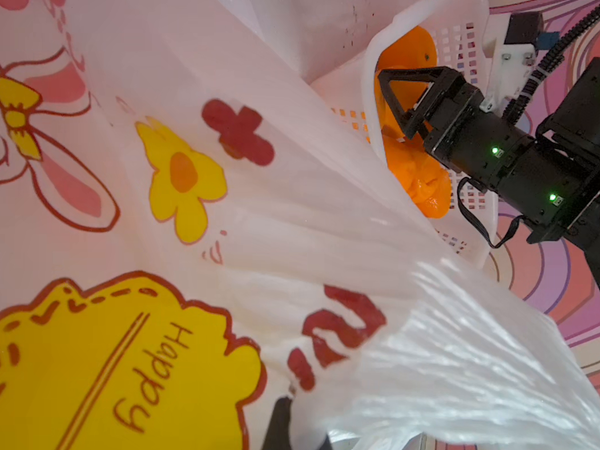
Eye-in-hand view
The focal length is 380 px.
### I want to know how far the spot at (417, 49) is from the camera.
around 43.7 centimetres

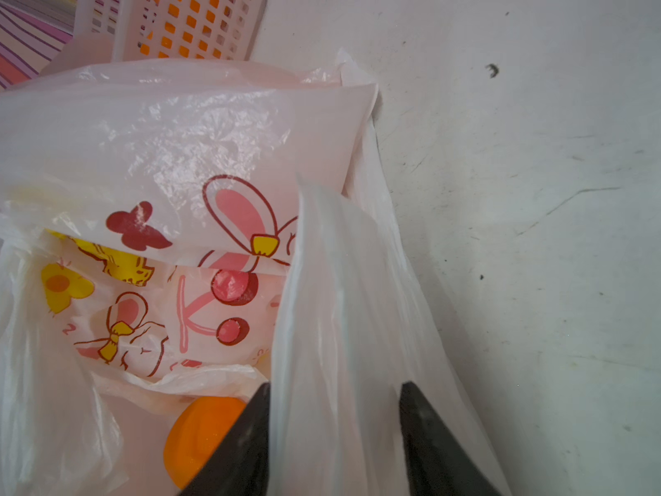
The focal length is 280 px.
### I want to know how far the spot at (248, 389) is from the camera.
around 18.5 centimetres

